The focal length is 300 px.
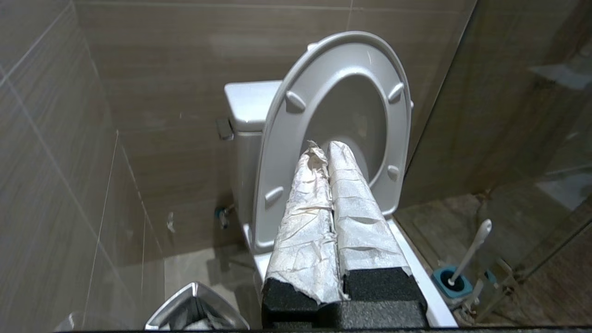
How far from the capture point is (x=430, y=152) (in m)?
1.154

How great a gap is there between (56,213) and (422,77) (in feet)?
3.361

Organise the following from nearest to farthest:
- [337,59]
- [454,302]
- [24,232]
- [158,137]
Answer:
[24,232] → [337,59] → [158,137] → [454,302]

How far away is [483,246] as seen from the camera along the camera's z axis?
0.941 metres

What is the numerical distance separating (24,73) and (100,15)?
0.980 ft

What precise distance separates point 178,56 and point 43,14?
279 mm

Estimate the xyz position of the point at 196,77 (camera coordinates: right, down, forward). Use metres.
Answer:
(-0.256, -0.231, 0.745)

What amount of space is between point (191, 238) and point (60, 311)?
0.785 m

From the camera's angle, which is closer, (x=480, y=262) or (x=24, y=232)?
(x=24, y=232)

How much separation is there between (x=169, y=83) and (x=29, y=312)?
21.83 inches

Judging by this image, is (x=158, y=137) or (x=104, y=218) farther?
(x=158, y=137)

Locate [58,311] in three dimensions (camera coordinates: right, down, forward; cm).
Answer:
(-30.1, 17.7, 37.0)

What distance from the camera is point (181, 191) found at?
97.9 centimetres

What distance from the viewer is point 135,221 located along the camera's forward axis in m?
0.840

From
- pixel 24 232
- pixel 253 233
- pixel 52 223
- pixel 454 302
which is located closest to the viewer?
pixel 24 232

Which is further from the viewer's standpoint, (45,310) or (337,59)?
(337,59)

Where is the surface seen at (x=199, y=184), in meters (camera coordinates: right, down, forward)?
(-0.327, 0.048, 0.985)

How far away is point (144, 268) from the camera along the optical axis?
0.852 meters

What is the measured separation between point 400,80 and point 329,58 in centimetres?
17.7

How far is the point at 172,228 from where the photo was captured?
1067 mm

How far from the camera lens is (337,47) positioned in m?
0.513

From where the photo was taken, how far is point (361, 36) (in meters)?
0.517

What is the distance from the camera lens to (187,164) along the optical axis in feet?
3.016
